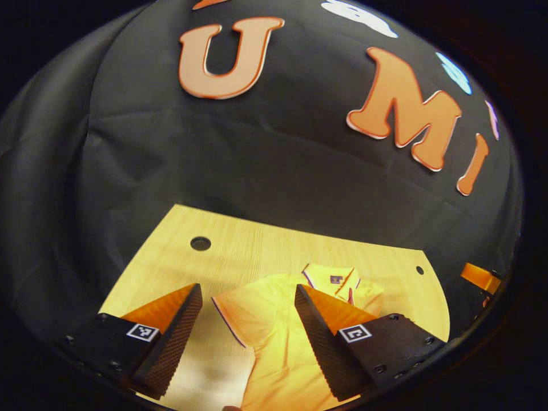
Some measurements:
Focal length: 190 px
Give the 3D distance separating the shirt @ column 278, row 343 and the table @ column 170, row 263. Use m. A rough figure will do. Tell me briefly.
Straight line: 0.30 meters.
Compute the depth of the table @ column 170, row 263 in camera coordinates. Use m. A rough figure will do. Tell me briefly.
0.34 meters from the camera.
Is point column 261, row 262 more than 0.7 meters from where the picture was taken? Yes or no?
No.
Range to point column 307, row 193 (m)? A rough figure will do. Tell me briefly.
About 0.52 meters.
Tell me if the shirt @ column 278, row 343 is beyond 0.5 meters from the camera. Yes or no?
No.
